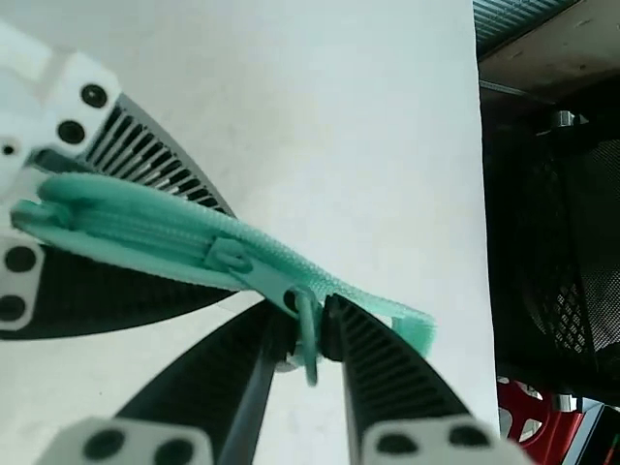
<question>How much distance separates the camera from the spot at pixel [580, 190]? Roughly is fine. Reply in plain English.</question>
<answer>Depth: 662 mm.</answer>
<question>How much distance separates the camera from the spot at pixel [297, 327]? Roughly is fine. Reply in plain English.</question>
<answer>Depth: 130 mm.</answer>
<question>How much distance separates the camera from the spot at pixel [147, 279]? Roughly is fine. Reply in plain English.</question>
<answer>Depth: 131 mm.</answer>
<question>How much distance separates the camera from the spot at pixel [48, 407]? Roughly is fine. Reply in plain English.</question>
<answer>Depth: 263 mm.</answer>
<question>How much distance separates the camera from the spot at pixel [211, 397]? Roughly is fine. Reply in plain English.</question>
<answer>Depth: 89 mm.</answer>
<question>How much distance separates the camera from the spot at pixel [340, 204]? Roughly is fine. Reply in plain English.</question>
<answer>Depth: 376 mm.</answer>
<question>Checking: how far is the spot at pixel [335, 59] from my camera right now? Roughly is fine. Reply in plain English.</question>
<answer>377 mm or so.</answer>
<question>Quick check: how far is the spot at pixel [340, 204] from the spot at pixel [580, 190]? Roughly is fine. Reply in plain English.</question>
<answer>Roughly 473 mm in a straight line.</answer>
